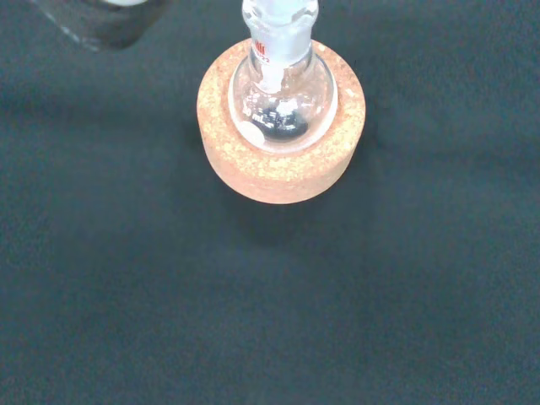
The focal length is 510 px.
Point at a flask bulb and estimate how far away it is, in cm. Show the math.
Pixel: (283, 97)
Opposite edges: (232, 76), (332, 76)
Apparent size = 332 - 232 = 100 px
Physical size ~ 4.5 cm
Depth = focal length * physical size / apparent size = 510 * 4.5 / 100 = 22.9 cm
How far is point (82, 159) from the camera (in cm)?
25.7
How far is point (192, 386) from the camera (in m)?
0.223
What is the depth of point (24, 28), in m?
0.281
